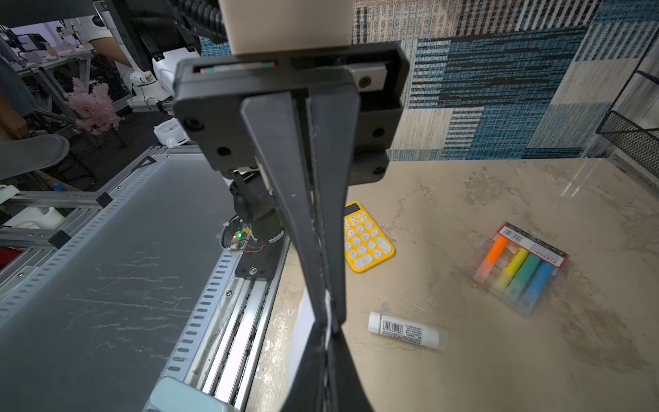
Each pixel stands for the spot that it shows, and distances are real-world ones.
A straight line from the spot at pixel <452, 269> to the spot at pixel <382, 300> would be 130mm long.
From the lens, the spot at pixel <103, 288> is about 421mm away.
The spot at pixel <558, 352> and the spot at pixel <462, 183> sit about 322mm from each other.
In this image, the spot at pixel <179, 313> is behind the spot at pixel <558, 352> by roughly 81mm.
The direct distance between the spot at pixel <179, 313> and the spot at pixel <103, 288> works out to 176mm.
